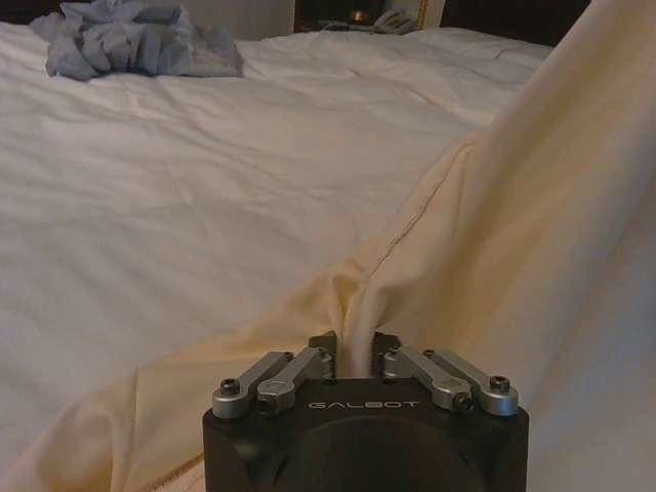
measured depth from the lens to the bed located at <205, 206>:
43 cm
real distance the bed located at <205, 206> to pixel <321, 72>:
77 cm
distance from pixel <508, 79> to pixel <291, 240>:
81 cm
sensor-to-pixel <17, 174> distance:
44 cm
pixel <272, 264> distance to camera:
37 cm
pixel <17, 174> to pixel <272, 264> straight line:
31 cm
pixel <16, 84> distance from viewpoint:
70 cm
